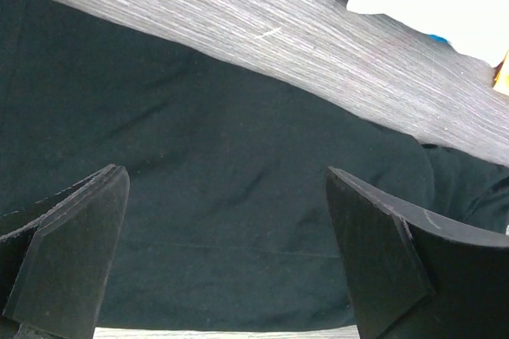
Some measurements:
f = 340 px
Query: Compute the lateral displacement of the black cloth at pixel (x=67, y=92) from the center of the fingertips.
Result: Estimate: 10 centimetres left.
Query: Tell me the distance from the camera to the black cloth at pixel (x=67, y=92).
Result: About 21 centimetres.
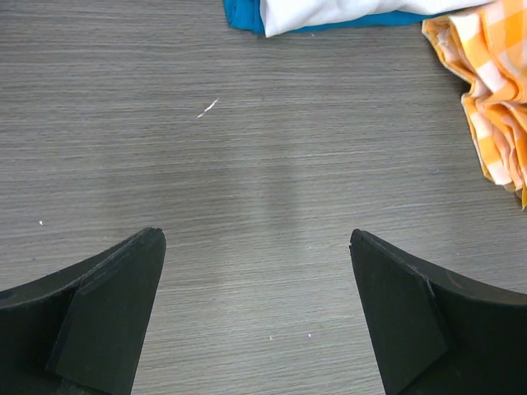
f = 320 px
Query: Compute the lateral displacement of the cloth at pixel (x=480, y=43) from the center of the fingertips.
Result: Estimate: 19 centimetres right.
Query: Tell me the distance from the camera to the cloth at pixel (x=480, y=43).
Result: About 27 centimetres.
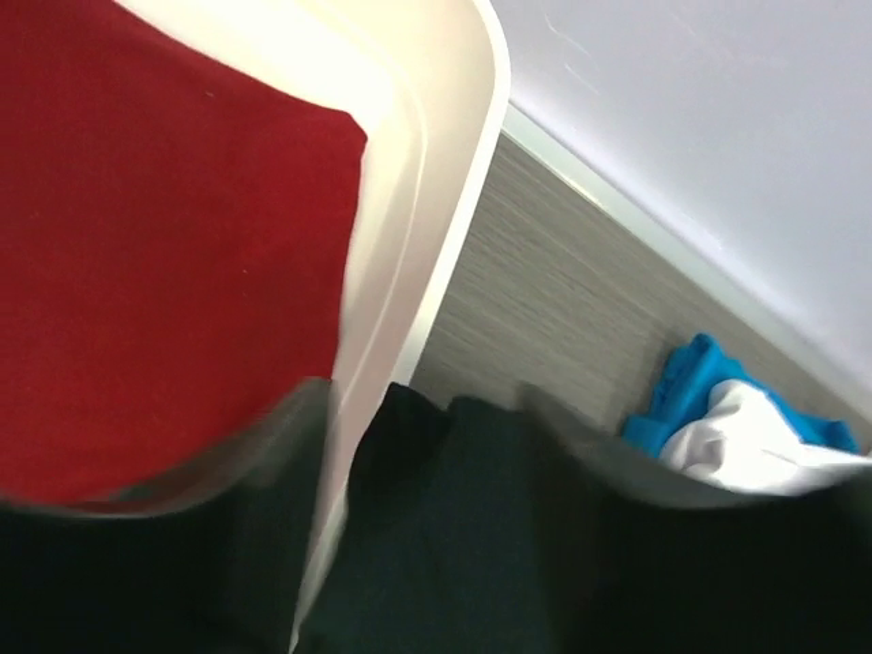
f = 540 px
Query: Compute the lateral displacement of the black cloth at pixel (x=570, y=518) from the center of the fingertips.
Result: Estimate: 3 centimetres right.
Query: Tell me the distance from the camera to the black cloth at pixel (x=570, y=518).
Result: About 9 centimetres.
